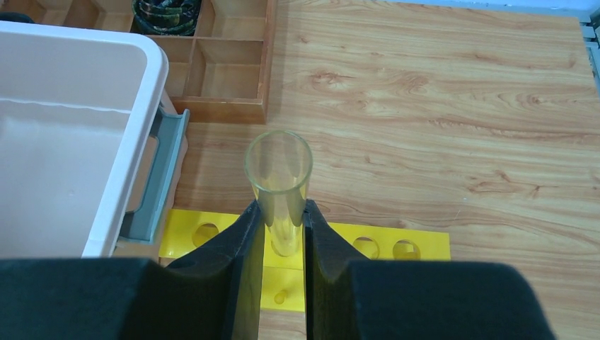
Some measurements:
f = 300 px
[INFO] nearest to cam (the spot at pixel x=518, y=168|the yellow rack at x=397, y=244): The yellow rack at x=397, y=244.
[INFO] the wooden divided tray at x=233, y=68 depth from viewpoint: 403 mm.
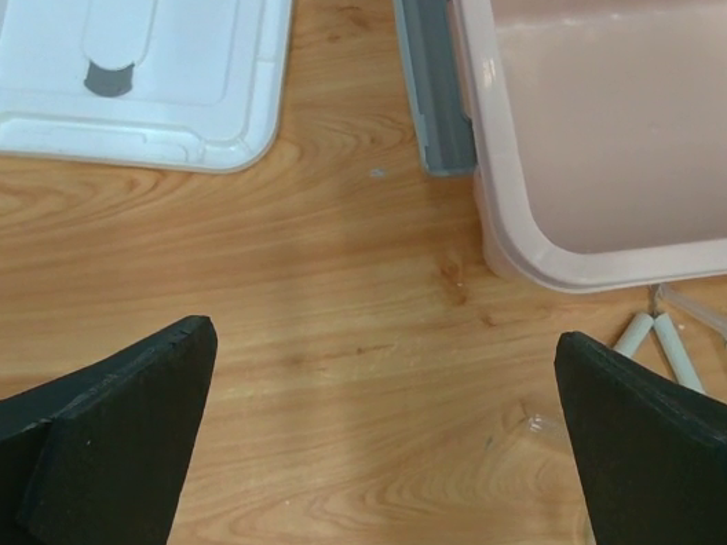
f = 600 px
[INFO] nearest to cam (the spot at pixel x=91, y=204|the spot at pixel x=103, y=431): The spot at pixel x=103, y=431.
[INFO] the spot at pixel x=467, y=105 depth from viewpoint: 221 mm.
